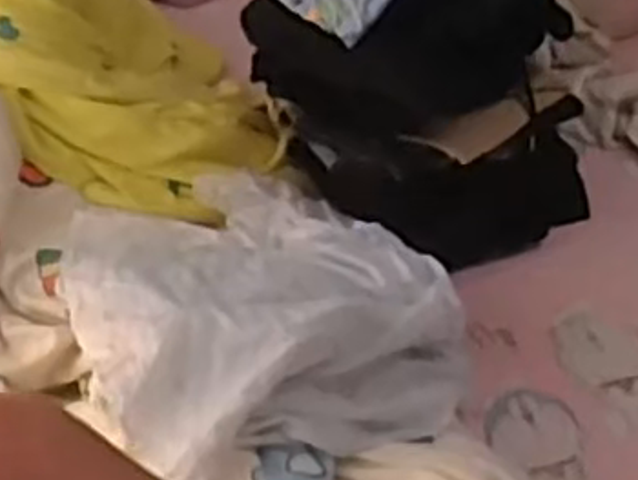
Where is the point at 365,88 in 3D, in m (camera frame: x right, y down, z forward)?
(0.049, -0.160, 1.211)

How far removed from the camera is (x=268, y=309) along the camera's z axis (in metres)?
1.01

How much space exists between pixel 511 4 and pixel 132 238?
0.47 meters

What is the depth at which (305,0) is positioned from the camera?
1.13 metres

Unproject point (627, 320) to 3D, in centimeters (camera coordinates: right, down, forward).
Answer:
(32.0, 8.3, 121.3)

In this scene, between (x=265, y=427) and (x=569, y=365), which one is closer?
(x=265, y=427)

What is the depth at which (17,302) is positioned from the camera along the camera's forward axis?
1.09m

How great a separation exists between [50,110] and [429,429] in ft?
1.81

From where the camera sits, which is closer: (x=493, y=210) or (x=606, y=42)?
(x=493, y=210)

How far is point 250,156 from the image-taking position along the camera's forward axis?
1305 mm

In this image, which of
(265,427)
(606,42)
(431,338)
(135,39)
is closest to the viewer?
(265,427)

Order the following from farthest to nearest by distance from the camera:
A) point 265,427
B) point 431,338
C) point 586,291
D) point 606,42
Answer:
point 606,42
point 586,291
point 431,338
point 265,427

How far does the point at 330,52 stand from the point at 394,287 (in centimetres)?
27.9

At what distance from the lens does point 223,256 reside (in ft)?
3.54

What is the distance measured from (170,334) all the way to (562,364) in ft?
1.40

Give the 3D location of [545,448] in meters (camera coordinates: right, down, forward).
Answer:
(0.213, 0.195, 1.097)

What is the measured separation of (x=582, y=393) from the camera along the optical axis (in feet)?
3.79

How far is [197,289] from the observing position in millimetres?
1044

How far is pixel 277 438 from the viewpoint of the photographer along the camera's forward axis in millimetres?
970

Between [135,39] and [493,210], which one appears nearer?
[493,210]

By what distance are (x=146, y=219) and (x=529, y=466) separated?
44.2cm

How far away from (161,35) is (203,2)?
274mm

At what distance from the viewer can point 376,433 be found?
3.317 ft
